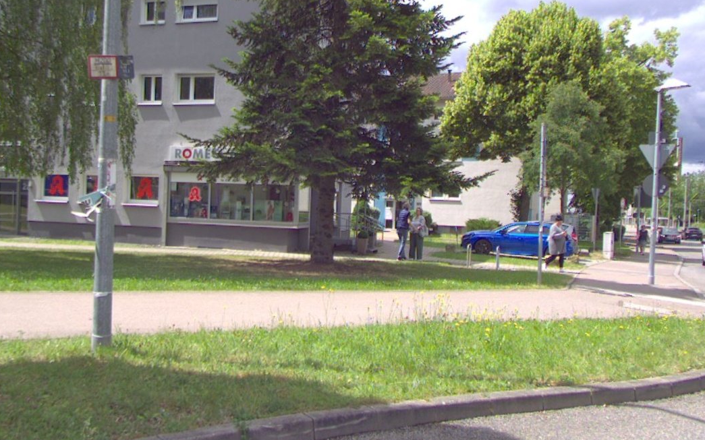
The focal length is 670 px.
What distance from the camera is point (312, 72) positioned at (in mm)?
15289

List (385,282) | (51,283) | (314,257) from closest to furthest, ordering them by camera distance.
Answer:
(51,283) < (385,282) < (314,257)

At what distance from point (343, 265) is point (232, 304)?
26.5 ft

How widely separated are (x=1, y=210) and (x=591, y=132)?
92.3ft

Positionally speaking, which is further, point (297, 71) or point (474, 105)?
point (474, 105)

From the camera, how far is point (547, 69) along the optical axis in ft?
127

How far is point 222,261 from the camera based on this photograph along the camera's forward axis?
17.1 m

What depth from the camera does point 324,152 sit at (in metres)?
14.7

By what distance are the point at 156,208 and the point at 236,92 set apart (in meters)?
4.83

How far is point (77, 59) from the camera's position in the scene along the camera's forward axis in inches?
573

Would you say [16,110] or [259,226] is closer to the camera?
[16,110]

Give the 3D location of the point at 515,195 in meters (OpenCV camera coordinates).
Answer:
(10.61, -1.55, 45.94)

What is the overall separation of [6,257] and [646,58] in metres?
52.5

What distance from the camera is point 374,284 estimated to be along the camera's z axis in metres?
12.2

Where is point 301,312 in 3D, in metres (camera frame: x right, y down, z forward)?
(-0.68, 1.16, 8.72)

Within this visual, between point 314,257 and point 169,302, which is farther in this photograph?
point 314,257

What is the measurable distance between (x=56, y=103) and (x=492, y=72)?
1183 inches

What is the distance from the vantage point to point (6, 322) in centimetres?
675

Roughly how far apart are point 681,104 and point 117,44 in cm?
5542

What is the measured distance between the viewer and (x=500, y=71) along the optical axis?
3944 centimetres

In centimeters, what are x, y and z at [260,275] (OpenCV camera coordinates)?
(-180, 104, 1296)

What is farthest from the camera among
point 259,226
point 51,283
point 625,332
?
point 259,226

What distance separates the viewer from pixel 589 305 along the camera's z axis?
11362 millimetres
